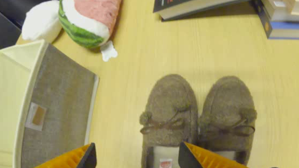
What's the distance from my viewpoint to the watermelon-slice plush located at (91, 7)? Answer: 33.3 centimetres.
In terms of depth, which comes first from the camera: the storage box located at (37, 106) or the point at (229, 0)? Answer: The storage box located at (37, 106).
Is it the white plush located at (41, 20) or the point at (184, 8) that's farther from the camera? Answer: The white plush located at (41, 20).
